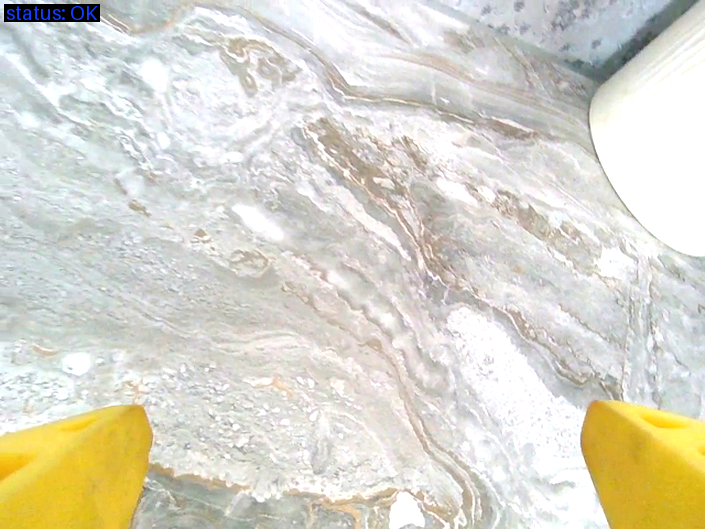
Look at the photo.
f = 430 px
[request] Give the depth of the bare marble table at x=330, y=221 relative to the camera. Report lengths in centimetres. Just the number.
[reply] 27.3
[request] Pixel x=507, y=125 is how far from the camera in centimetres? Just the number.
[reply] 38.7
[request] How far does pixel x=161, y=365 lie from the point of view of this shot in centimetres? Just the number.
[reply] 20.5
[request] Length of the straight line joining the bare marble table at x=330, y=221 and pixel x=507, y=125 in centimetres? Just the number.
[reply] 21.3
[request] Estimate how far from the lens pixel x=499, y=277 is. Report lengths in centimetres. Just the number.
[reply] 31.7
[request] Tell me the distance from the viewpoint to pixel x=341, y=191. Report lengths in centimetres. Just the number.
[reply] 28.4
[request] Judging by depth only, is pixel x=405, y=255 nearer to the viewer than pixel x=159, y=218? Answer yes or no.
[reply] no
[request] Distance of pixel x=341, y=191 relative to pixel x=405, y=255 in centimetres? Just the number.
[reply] 5.9
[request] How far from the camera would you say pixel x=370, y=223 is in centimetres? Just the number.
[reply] 28.5
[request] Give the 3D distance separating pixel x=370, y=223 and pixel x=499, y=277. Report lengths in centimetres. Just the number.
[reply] 10.7
